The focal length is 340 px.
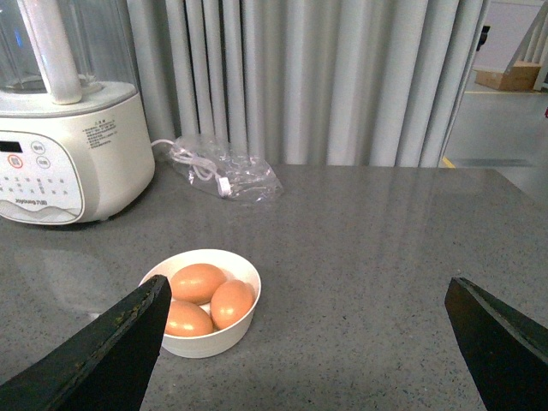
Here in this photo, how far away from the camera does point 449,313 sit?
100mm

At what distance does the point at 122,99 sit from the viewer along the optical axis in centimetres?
50.3

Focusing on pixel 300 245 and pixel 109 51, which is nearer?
pixel 300 245

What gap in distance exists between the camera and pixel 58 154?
0.419 metres

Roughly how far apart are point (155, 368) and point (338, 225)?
320 mm

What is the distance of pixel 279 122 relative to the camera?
2.367 feet

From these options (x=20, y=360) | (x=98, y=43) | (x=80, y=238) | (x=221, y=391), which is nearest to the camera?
(x=221, y=391)

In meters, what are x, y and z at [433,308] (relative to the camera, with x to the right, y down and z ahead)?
(0.175, 0.109, 0.373)

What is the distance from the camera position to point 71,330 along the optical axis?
1.143 feet

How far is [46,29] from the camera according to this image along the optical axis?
39.1 cm

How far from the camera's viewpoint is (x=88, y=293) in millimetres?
395

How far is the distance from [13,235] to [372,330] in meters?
0.514

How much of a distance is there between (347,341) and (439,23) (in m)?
0.539

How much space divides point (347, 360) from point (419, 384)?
0.210 feet

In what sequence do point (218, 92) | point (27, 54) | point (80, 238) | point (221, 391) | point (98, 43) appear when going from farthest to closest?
point (218, 92) > point (98, 43) > point (80, 238) > point (27, 54) > point (221, 391)

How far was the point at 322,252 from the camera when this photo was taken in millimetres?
465

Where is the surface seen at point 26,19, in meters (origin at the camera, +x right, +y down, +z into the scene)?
(-0.282, -0.217, 0.385)

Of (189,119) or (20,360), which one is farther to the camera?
(189,119)

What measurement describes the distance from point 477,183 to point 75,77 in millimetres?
689

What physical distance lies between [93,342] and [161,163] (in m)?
0.715

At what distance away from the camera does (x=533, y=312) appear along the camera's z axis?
36.8 centimetres

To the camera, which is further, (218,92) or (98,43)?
(218,92)

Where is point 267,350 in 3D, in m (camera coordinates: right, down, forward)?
(-0.007, 0.135, 0.327)
